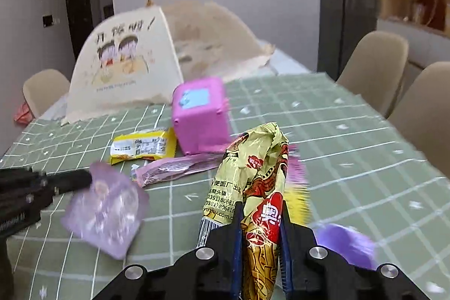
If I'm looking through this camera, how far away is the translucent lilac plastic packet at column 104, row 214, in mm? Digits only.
166
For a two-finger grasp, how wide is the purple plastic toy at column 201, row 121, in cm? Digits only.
7.1
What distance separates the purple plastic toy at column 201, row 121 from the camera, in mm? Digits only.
283
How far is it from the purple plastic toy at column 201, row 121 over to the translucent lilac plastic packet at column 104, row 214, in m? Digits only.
0.162
